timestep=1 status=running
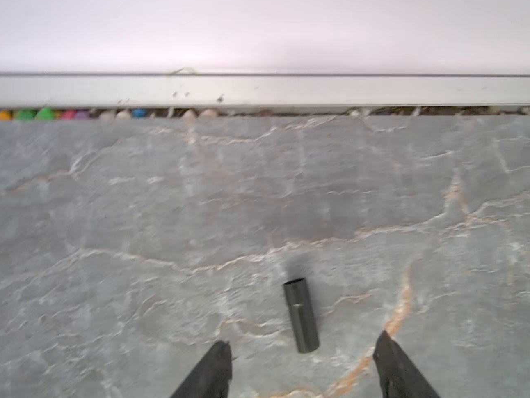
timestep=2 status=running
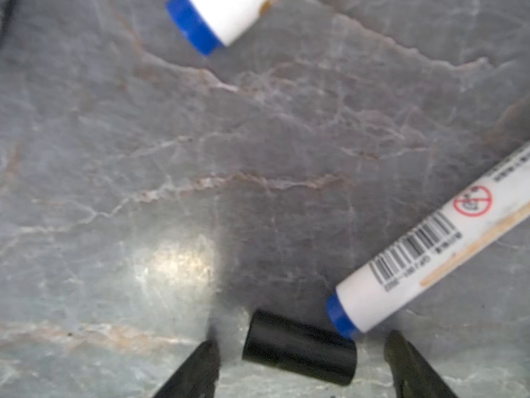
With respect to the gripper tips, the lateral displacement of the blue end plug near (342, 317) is 0.5 inches to the right.
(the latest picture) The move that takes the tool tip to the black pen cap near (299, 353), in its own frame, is 0.0 inches to the left, 0.3 inches up and 0.2 inches back.
